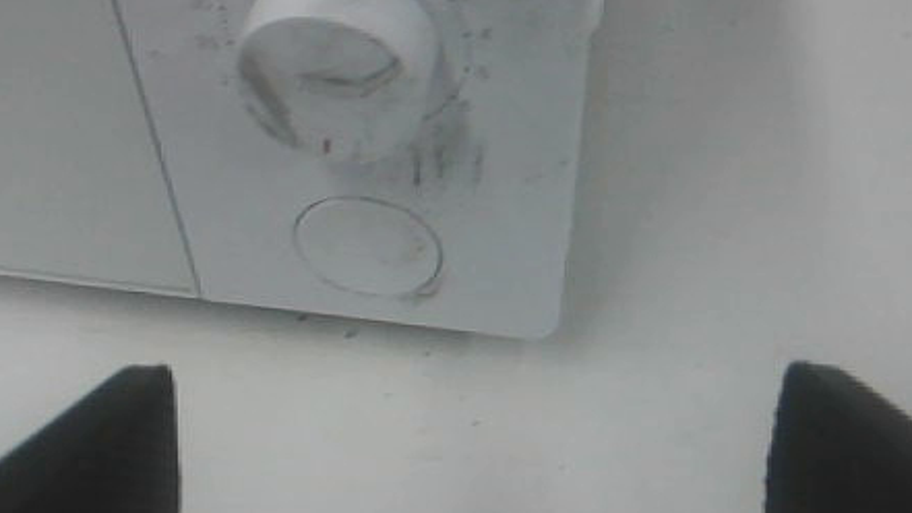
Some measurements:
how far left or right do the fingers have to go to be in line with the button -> Left: 23 millimeters
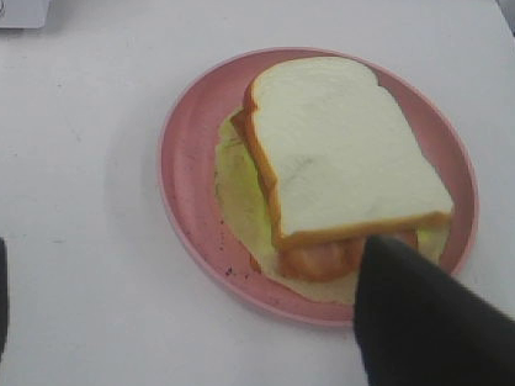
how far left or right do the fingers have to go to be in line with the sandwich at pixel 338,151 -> Right: 101 millimeters
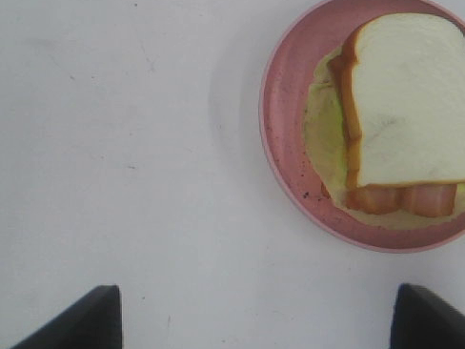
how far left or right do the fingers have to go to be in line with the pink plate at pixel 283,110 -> Right: 25 millimeters
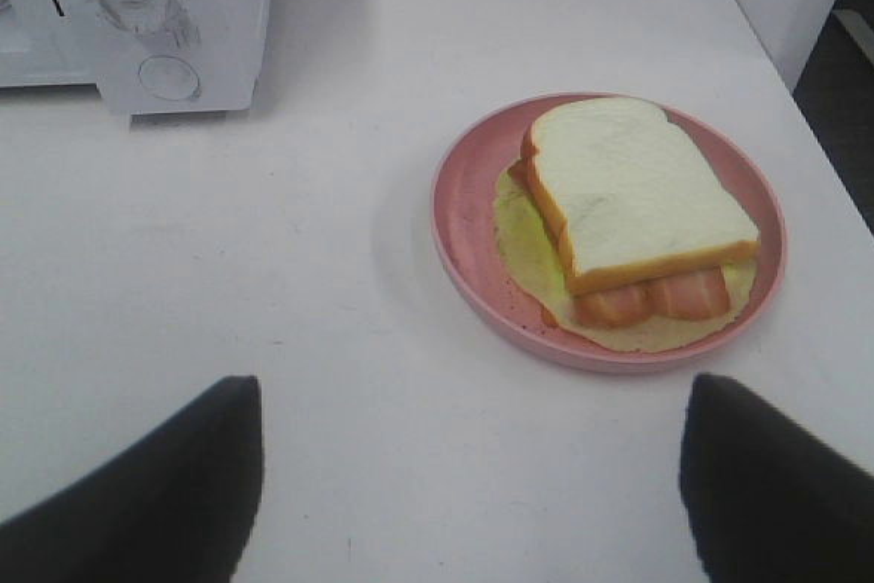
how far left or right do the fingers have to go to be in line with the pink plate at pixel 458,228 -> Left: 4 millimeters
